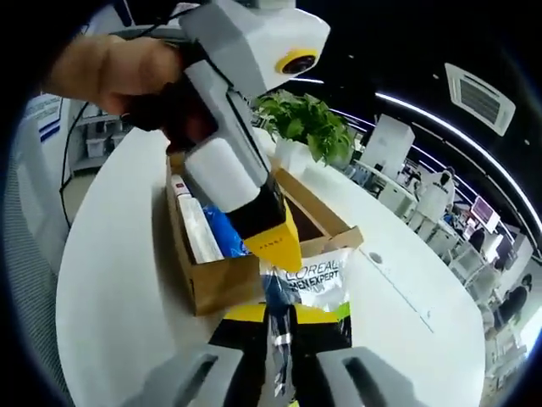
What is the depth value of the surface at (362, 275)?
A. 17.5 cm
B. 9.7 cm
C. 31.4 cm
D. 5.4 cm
C.
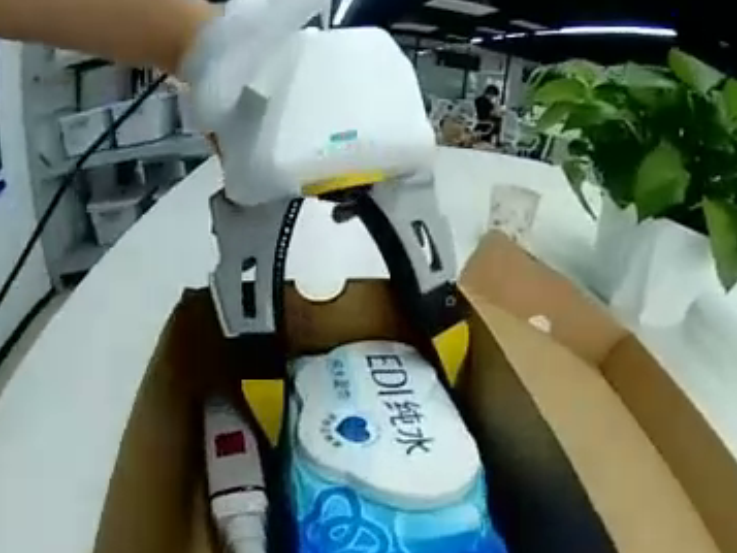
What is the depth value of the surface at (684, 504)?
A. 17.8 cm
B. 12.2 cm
A.
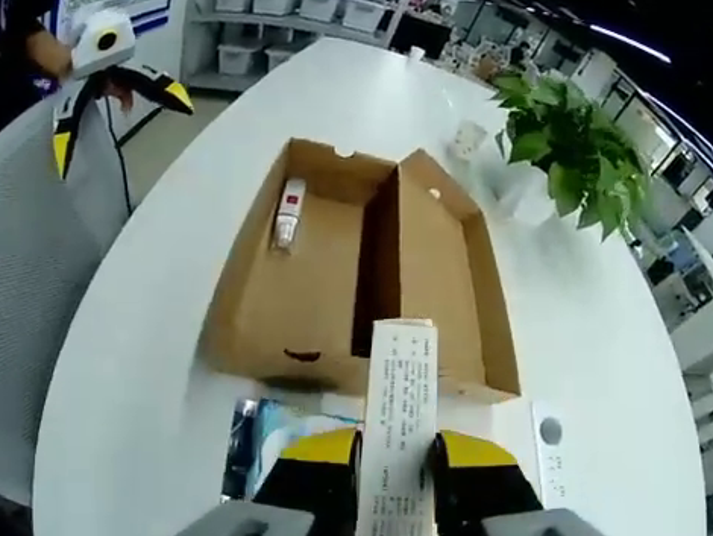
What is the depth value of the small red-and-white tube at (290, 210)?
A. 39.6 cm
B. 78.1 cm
A.
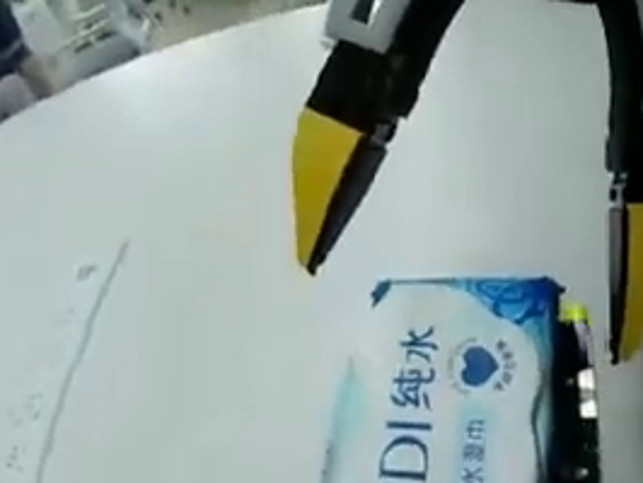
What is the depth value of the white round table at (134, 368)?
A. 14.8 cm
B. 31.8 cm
B.
